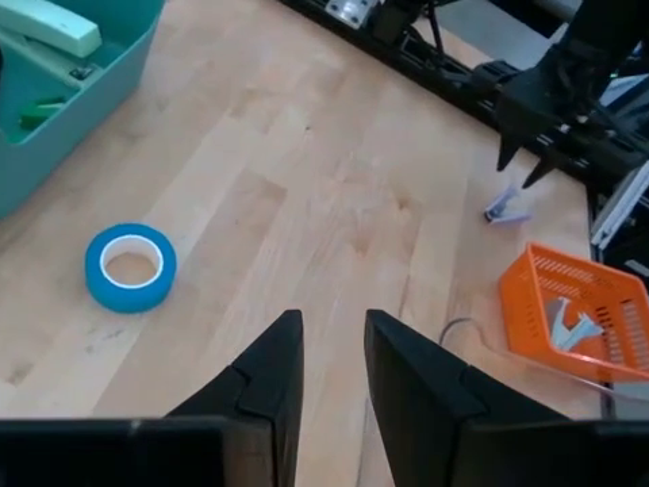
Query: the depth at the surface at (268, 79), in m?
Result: about 0.491 m
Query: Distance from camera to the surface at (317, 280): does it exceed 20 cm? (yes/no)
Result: yes
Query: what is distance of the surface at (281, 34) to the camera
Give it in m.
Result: about 0.543 m
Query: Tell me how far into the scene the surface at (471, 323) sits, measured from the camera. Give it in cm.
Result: about 43.5 cm
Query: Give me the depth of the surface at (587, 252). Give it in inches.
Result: about 22.6 in
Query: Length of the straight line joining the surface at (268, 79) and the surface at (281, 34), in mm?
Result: about 92 mm
